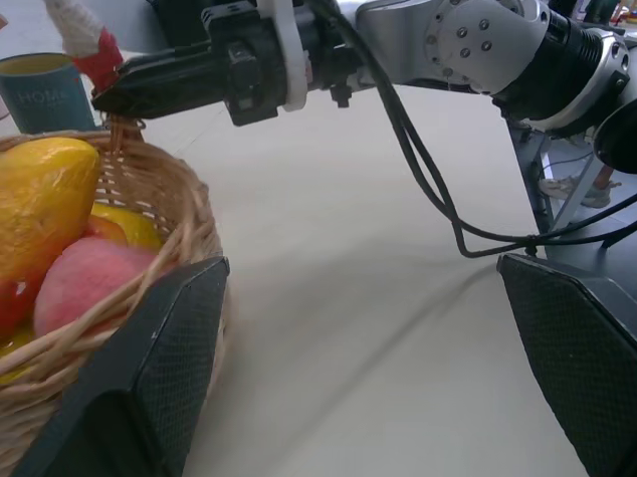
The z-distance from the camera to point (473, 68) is 0.235 m.
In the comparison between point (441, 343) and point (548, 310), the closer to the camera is point (548, 310).
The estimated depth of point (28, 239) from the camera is 0.191 m.
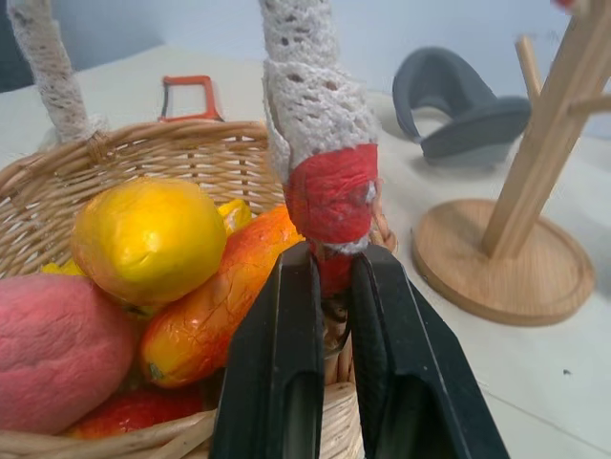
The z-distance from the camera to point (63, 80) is 0.182 m.
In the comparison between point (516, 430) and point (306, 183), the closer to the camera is point (306, 183).
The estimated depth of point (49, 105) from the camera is 0.187 m.
